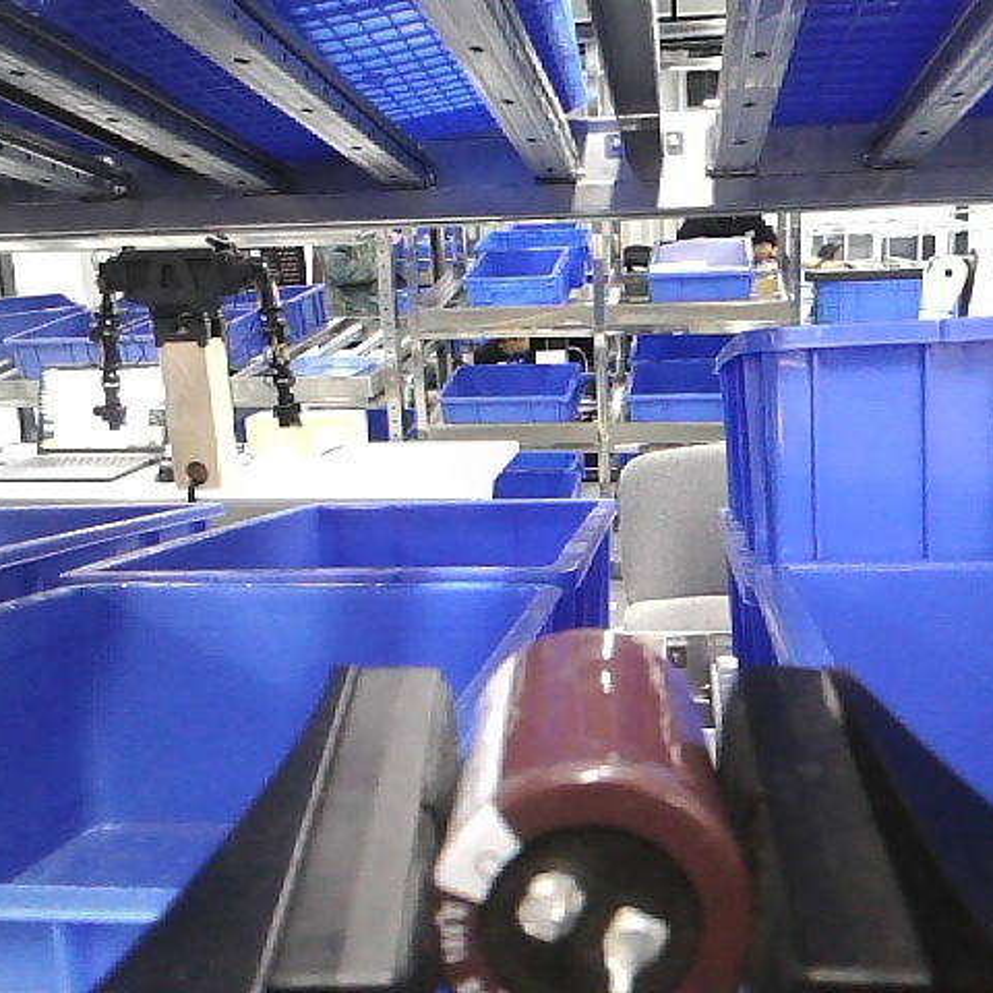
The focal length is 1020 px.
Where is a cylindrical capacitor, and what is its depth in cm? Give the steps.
Position in the image: (592, 797)
Opposite edges: (456, 810), (725, 810)
Size in the image = 725 - 456 = 269 px
True size: about 2.4 cm
Depth = focal length * true size / size in the image = 1020 * 2.4 / 269 = 9.1 cm
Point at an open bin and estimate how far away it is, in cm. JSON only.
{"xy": [195, 702], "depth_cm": 63.9}
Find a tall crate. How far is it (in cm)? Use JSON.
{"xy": [983, 435], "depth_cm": 58.1}
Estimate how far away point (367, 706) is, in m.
0.105
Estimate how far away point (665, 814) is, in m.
0.089
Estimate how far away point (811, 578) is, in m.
0.579
